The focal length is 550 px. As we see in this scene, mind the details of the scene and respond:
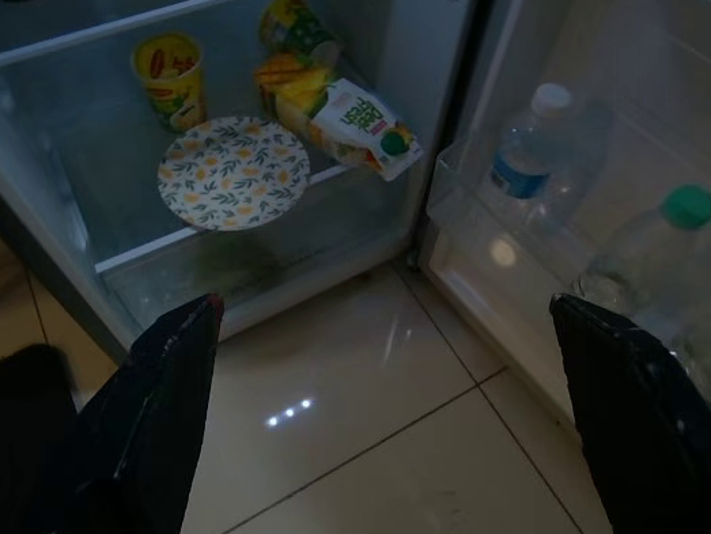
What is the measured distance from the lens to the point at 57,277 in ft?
1.434

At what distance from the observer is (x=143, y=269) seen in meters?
0.522

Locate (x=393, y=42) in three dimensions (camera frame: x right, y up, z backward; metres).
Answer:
(0.038, 0.226, -0.539)

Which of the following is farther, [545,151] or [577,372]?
[545,151]

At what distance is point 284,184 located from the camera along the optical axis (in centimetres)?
53.3

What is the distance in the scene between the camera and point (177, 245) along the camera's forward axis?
513 millimetres

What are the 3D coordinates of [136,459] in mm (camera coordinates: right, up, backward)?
(-26, -23, -65)

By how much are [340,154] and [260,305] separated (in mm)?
248

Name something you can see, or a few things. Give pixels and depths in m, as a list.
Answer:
- white cap [552,98]: 0.413 m
- floral-patterned plate [234,173]: 0.539 m
- green cap [689,207]: 0.381 m

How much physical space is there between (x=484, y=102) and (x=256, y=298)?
370mm

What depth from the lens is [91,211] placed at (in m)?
0.533

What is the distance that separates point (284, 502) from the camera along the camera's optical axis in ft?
2.120

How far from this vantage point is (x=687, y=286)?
1.352ft

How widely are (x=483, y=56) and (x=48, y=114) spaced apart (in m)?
0.436

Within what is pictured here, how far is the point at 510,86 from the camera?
1.484 ft

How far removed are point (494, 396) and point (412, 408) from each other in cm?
10.7

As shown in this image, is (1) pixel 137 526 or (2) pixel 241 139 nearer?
(1) pixel 137 526

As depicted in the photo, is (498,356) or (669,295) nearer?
(669,295)
